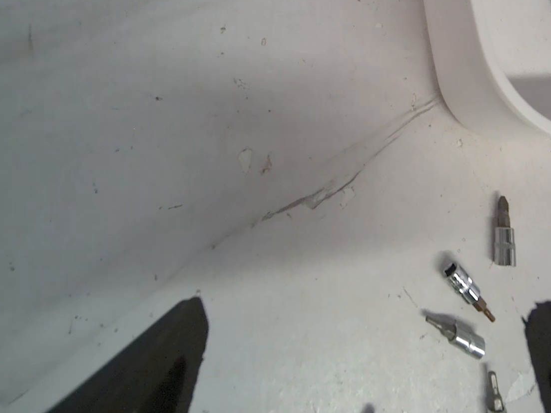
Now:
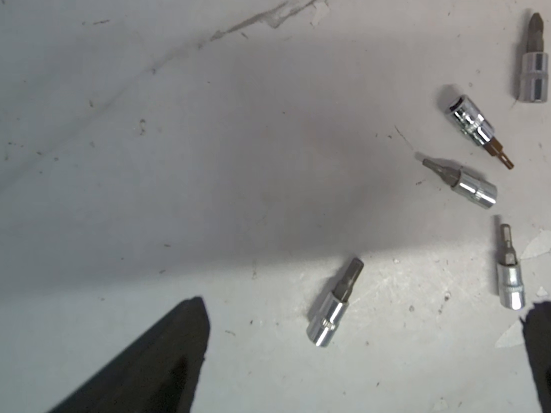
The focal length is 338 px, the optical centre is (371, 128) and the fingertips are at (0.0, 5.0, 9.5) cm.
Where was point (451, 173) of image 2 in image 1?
[449, 329]
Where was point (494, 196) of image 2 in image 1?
[483, 347]
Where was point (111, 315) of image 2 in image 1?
out of view
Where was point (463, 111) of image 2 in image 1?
[456, 276]
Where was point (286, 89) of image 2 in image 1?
[319, 258]
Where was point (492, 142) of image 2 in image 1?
[479, 300]
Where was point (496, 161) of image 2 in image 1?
[481, 315]
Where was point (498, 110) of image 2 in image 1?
[480, 270]
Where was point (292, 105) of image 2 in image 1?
[323, 272]
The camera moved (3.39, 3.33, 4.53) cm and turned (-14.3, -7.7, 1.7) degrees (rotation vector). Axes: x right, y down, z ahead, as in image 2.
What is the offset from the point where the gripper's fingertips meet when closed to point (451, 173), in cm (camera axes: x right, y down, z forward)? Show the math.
Same point in image 1: (449, 329)
Lens distortion: small, but non-square pixels can throw off triangulation
Estimated depth: about 14.4 cm
Right of the camera = (x - centre x) * depth / focal length = (451 - 371) * 14.4 / 338 = 3.4 cm
Down from the camera = (y - centre y) * depth / focal length = (173 - 128) * 14.4 / 338 = 1.9 cm
From the fingertips = (right, down, depth) - fingertips = (3.4, 1.9, 14.4) - (0.0, 5.0, 9.5) = (3.4, -3.1, 4.9) cm
Between the fingers? no
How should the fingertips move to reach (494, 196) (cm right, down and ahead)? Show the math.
Same point in image 1: (483, 347)
Lens distortion: small, but non-square pixels can throw off triangulation
Estimated depth: about 14.5 cm
Right of the camera: about 5.3 cm
Down from the camera: about 2.7 cm
From the fingertips = (right, down, depth) - fingertips = (5.3, 2.7, 14.5) - (0.0, 5.0, 9.5) = (5.3, -2.3, 5.0) cm
Between the fingers? no
